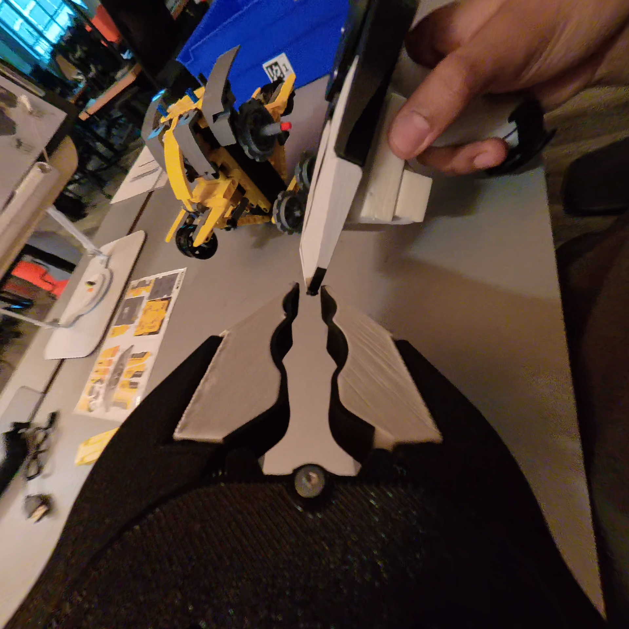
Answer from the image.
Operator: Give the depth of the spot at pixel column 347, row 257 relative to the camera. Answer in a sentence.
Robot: I'd estimate 230 mm.
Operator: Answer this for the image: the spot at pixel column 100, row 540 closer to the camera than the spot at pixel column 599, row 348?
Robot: yep
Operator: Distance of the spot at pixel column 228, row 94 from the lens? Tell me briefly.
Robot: Maybe 188 mm.
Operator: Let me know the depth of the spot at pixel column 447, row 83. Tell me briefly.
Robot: Somewhere near 105 mm.
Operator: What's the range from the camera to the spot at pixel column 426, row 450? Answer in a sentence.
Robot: I'd estimate 62 mm.
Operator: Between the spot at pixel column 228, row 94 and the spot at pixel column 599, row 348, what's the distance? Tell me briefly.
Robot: approx 274 mm
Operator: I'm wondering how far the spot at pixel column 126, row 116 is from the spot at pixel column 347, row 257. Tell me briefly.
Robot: approx 2599 mm
